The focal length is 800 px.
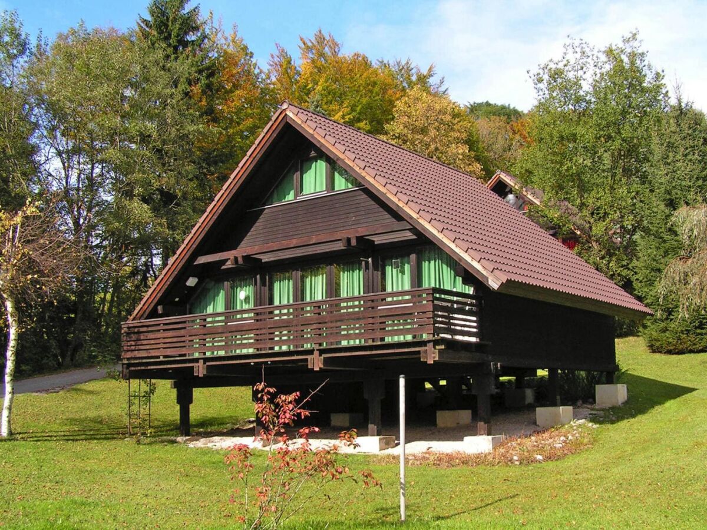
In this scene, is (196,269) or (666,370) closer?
(196,269)

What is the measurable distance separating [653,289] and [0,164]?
89.9 ft

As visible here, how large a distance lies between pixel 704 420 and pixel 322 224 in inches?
397

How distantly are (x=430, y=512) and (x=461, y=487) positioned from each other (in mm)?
2057

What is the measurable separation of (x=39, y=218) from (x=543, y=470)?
1936 centimetres

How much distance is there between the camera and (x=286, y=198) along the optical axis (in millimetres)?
21156

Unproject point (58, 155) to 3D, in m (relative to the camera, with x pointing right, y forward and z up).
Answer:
(-13.14, 35.59, 4.90)

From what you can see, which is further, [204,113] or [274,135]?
[204,113]

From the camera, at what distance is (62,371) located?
3503 cm

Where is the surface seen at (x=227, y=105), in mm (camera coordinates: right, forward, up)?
(-6536, 41500, 8281)

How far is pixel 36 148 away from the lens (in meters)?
34.5

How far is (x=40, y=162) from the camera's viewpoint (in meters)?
35.2

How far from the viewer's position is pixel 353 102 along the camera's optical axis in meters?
45.2

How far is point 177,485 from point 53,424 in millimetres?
10308

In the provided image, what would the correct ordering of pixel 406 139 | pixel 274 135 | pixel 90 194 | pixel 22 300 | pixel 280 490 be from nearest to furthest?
pixel 280 490
pixel 274 135
pixel 22 300
pixel 90 194
pixel 406 139

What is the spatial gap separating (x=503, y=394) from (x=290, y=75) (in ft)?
89.8

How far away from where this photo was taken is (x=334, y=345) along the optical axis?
717 inches

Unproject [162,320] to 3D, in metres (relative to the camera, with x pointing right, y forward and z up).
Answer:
(-4.90, 20.45, -1.41)

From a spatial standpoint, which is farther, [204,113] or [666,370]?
[204,113]

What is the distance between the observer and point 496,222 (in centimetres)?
2164

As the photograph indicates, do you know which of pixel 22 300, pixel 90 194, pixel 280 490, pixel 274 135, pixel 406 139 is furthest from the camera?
pixel 406 139

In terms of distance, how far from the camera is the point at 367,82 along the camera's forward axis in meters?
46.3

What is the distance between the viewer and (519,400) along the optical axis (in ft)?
76.5
